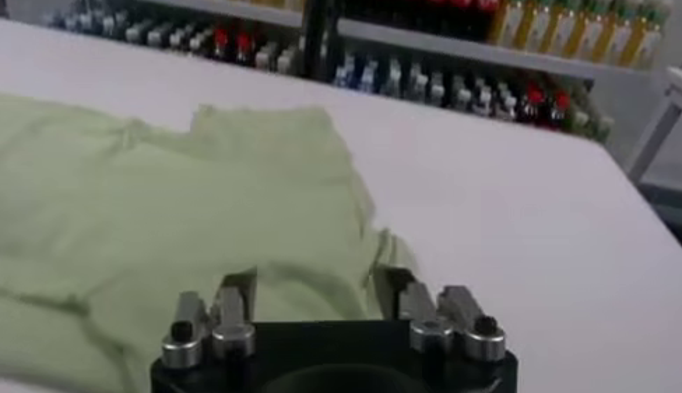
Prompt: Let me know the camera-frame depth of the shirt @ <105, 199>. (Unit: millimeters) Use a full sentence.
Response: From where the picture was taken, the shirt @ <105, 199> is about 415 millimeters away.

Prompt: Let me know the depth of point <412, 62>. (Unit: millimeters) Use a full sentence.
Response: From where the picture was taken, point <412, 62> is about 1582 millimeters away.

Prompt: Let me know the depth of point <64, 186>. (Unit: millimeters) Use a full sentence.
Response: From where the picture was taken, point <64, 186> is about 418 millimeters away.

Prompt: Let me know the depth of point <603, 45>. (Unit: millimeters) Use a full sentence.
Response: From where the picture was taken, point <603, 45> is about 1345 millimeters away.

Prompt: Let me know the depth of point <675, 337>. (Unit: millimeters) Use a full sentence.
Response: From where the picture was taken, point <675, 337> is about 397 millimeters away.

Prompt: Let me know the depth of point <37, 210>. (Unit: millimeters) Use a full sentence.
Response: From where the picture was taken, point <37, 210> is about 387 millimeters away.

